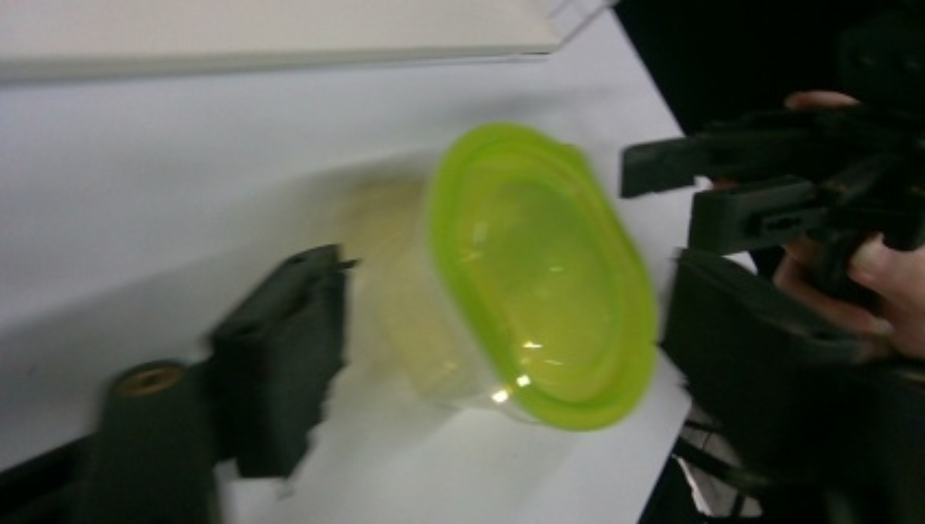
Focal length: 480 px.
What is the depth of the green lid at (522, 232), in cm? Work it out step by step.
Actual span ≈ 10.1 cm
Opposite edges: (475, 129), (611, 422)
Span in pixels = √((611 - 475)² + (422 - 129)²) = 323 px
Depth = focal length × actual span / span in pixels = 480 × 10.1 / 323 = 15.0 cm
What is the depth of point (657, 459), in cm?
25.7
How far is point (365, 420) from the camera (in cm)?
15.9
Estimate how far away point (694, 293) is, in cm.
9.0
